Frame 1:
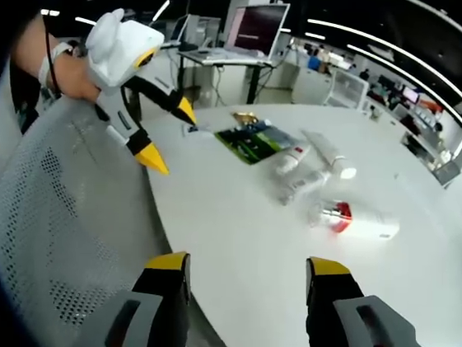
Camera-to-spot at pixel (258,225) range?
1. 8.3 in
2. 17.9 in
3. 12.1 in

1

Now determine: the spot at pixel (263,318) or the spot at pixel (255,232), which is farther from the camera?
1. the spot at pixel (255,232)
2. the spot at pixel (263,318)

1

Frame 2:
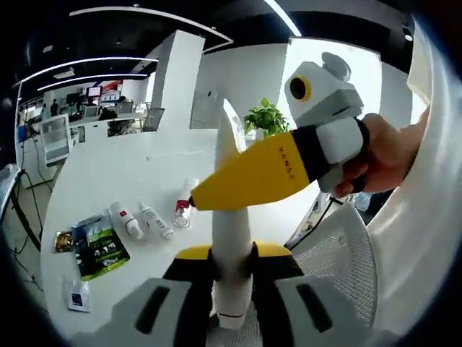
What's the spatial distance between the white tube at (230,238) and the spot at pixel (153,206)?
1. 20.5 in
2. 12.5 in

2

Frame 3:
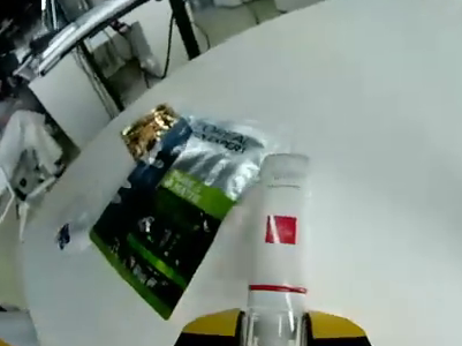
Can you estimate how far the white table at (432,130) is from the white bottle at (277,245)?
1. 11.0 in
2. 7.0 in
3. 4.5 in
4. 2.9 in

2

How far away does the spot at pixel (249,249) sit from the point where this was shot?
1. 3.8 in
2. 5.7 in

2

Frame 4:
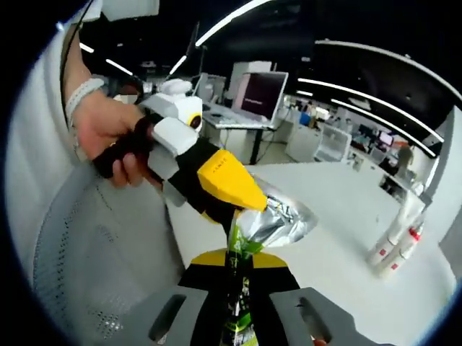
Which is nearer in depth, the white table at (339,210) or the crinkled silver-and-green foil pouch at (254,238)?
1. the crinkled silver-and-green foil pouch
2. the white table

1

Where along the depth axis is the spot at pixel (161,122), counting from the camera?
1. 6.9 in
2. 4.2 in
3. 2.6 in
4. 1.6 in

2

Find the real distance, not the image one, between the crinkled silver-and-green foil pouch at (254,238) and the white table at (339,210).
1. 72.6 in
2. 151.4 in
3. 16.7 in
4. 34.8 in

3

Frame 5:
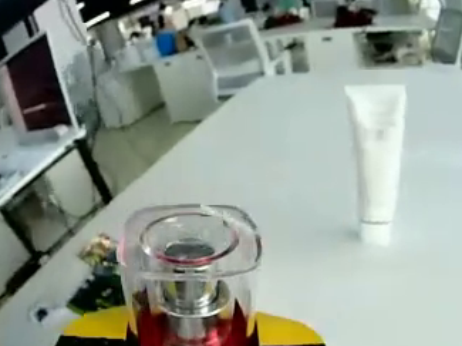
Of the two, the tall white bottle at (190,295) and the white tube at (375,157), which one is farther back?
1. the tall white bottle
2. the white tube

2

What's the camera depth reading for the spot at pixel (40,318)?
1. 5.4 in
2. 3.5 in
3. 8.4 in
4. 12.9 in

4

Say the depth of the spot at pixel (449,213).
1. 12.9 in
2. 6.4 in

1

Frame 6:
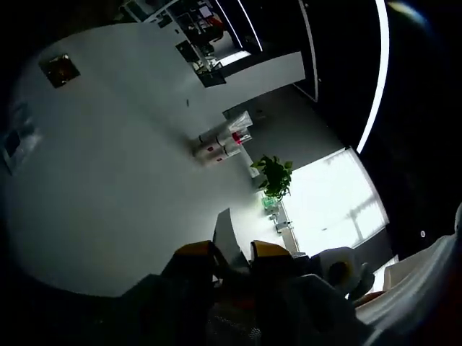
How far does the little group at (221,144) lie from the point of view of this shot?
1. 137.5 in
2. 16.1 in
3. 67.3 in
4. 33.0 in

2

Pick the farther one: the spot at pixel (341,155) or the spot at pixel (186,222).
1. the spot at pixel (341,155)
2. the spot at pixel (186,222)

1

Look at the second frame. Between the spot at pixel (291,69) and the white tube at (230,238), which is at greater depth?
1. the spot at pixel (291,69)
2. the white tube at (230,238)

1

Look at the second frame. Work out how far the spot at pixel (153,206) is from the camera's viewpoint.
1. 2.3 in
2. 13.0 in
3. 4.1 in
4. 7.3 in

2

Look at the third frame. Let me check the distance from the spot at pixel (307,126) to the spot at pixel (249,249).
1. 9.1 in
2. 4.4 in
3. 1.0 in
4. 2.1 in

2

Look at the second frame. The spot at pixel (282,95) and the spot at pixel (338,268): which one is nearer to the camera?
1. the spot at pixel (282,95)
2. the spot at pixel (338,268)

2

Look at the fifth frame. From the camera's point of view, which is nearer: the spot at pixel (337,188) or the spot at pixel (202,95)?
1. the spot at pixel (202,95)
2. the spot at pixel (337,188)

2

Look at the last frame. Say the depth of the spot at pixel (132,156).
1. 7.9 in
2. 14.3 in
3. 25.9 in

1

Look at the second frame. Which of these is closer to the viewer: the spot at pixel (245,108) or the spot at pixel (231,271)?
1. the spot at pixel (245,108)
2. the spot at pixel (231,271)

2

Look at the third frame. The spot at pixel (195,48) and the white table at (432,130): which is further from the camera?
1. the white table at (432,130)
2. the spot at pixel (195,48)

2

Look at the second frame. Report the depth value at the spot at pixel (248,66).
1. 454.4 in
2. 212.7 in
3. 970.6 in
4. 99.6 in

4

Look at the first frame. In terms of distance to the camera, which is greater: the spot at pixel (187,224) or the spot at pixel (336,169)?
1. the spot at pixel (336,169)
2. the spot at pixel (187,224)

1

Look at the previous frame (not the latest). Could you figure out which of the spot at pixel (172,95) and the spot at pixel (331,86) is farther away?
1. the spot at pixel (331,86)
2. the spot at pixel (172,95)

2

